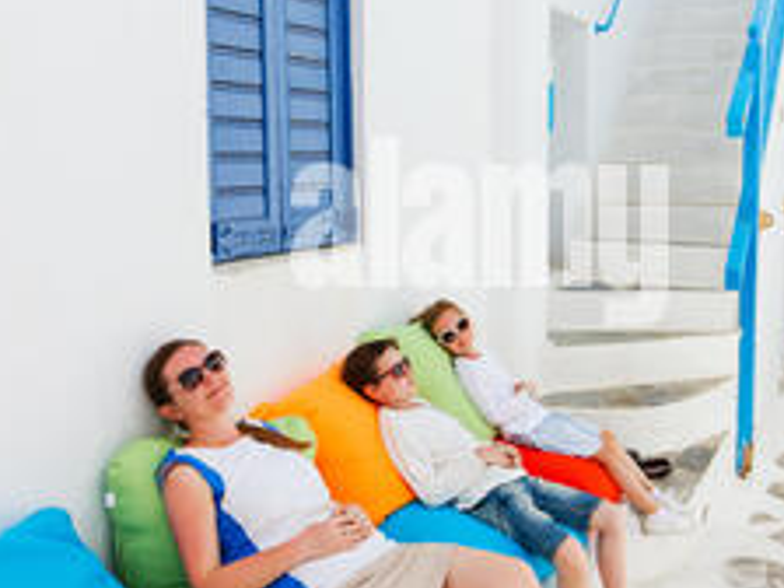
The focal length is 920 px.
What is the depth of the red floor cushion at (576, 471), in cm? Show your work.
Endpoints: (519, 454), (618, 486)
Actual span ≈ 35.3 cm
Span in the image = sqrt((618 - 519)^2 + (486 - 454)^2) = 104 px
Depth = focal length * actual span / span in the image = 920 * 35.3 / 104 = 312.3 cm
